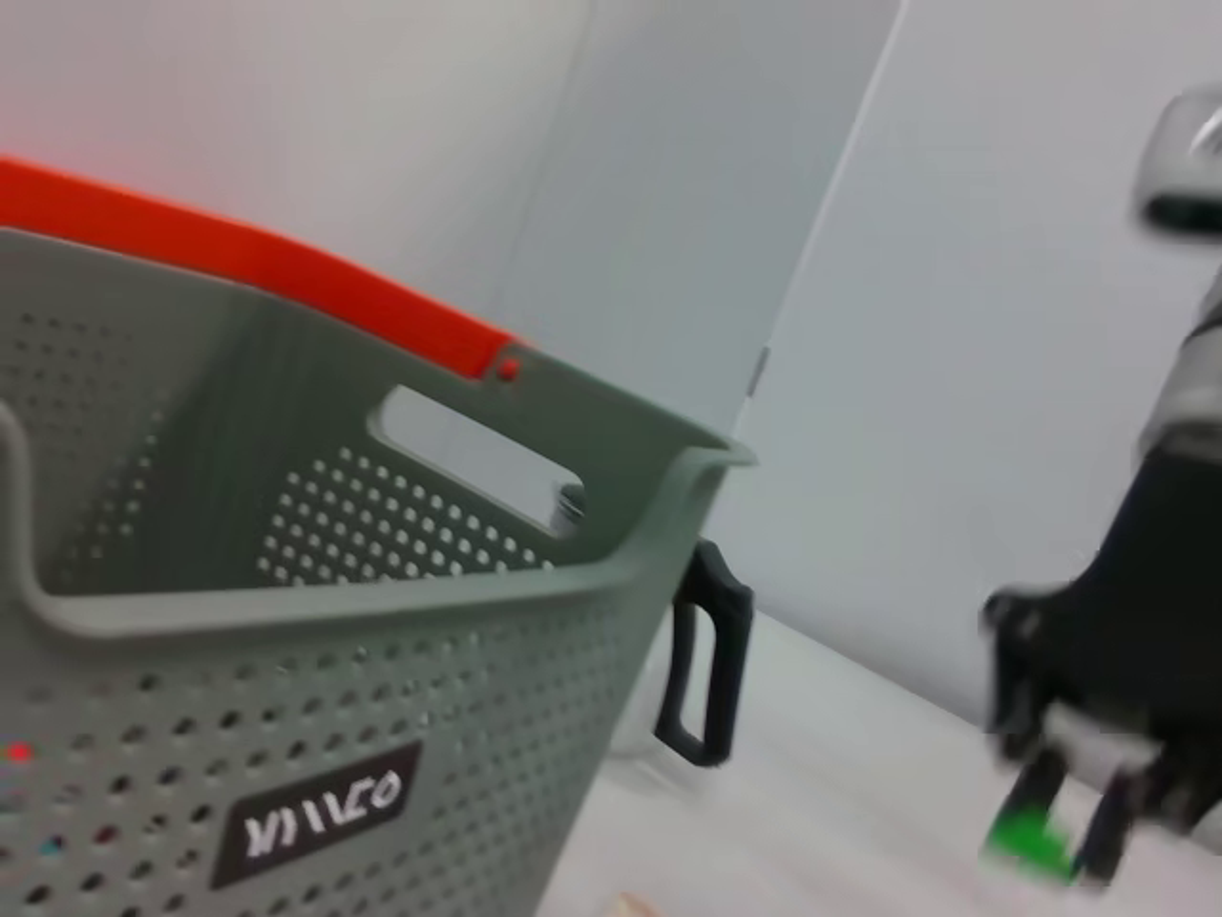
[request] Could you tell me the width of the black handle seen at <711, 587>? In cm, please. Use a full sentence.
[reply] The width across the black handle seen at <711, 587> works out to 3.8 centimeters.
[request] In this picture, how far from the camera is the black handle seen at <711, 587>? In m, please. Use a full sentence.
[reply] The distance between the lens and the black handle seen at <711, 587> is 0.564 meters.
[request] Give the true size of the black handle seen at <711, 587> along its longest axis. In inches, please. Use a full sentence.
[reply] Judging from the image, the black handle seen at <711, 587> is about 4.0 inches long.
